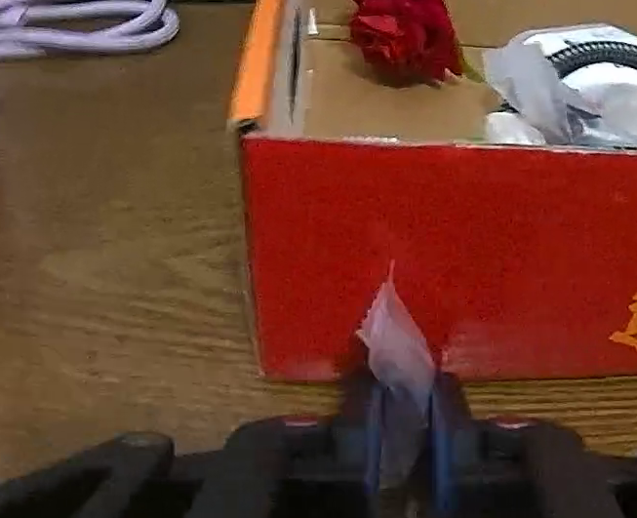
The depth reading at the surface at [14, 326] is 195 millimetres.
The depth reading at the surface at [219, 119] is 289 millimetres.
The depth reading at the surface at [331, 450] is 104 millimetres.
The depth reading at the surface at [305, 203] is 140 millimetres.
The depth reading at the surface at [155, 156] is 266 millimetres.
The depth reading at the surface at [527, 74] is 164 millimetres.
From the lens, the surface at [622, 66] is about 195 millimetres away.
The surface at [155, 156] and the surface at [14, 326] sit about 95 millimetres from each other.
